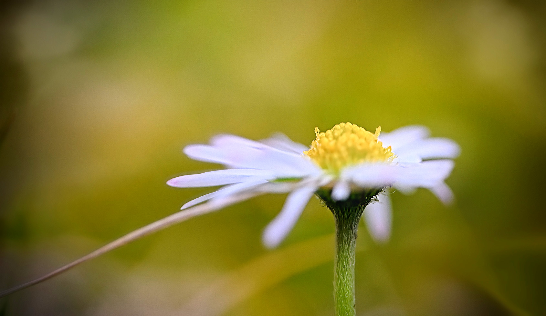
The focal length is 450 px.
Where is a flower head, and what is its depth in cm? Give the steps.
Position in the image: (324, 170)
Edge pixels: (169, 181), (453, 164)
Size in the image = sqrt((453 - 169)^2 + (181 - 164)^2) = 285 px
Real size ≈ 2.1 cm
Depth = focal length * real size / size in the image = 450 * 2.1 / 285 = 3.3 cm
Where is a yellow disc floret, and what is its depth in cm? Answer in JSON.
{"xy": [347, 147], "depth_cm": 3.7}
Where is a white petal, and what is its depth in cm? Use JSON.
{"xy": [218, 177], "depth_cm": 3.4}
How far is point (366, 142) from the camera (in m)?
0.037
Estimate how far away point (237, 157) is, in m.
0.031
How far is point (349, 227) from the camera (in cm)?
3.3
